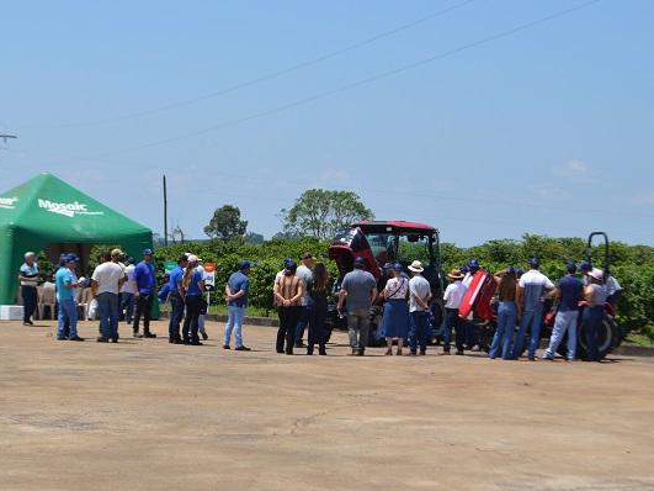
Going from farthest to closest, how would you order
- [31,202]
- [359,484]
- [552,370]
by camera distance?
[31,202] > [552,370] > [359,484]

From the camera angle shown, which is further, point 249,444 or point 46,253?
point 46,253

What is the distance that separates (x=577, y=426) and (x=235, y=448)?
3874 millimetres

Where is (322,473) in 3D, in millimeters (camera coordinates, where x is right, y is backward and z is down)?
(-37, -8727, 1690)

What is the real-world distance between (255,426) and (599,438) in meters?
3.25

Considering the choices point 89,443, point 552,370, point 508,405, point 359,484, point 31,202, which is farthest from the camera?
point 31,202

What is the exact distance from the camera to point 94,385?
572 inches

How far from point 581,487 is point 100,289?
49.9ft

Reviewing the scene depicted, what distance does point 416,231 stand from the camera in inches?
1012

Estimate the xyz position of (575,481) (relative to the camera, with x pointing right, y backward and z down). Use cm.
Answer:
(183, -867, 174)

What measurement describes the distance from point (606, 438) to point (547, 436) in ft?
1.78

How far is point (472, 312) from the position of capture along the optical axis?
71.9 feet

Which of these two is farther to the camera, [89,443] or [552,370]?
[552,370]

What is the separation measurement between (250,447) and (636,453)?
3319mm

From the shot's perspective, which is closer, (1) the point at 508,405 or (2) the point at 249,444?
(2) the point at 249,444

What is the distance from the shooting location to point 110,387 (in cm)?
1429

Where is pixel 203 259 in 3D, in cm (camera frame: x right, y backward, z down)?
(-465, -4422, 53)

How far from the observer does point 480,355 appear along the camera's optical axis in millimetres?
21946

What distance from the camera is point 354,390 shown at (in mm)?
14912

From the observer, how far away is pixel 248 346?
23434 millimetres

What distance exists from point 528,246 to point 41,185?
40.6 m

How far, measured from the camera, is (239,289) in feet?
69.7

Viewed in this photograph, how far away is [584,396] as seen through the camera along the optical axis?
1478 cm
